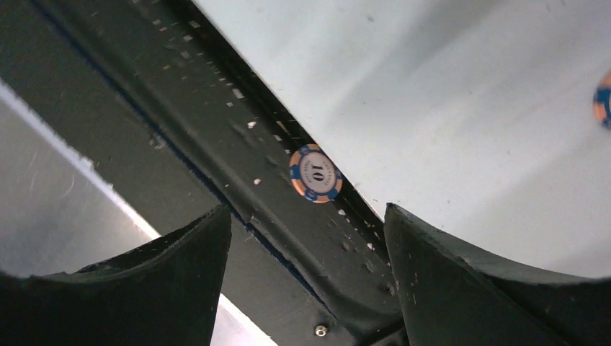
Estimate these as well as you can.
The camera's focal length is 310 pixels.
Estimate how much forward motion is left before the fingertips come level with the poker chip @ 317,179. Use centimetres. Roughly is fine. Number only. 4
